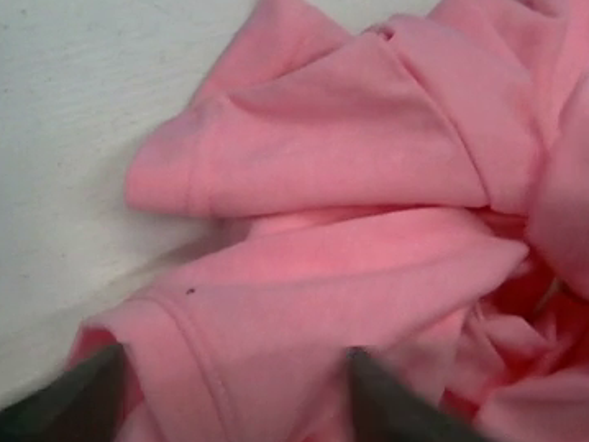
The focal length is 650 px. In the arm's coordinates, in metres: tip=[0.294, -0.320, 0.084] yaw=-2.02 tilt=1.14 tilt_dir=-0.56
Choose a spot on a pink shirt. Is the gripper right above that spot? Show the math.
Pink shirt: at (448, 189)
Spot straight below the gripper: (232, 358)
Gap right in the picture ≈ 0.060 m
Gap up in the picture ≈ 0.048 m
Picture right, in the arm's axes = (cos(yaw), sin(yaw)) = (cos(-2.02), sin(-2.02)) = (-0.434, -0.901)
Picture up, in the arm's axes = (-sin(yaw), cos(yaw)) = (0.901, -0.434)
Move = gap right × picture right + gap up × picture up = 0.060 × (-0.434, -0.901) + 0.048 × (0.901, -0.434) = (0.017, -0.075) m
Goal = tip + move = (0.294, -0.320) + (0.017, -0.075) = (0.311, -0.395) m
Distance to move = √(0.017² + (-0.075)²) = 0.077 m
Lined up (within 0.02 m)? 0.077 ≥ 0.02, so no
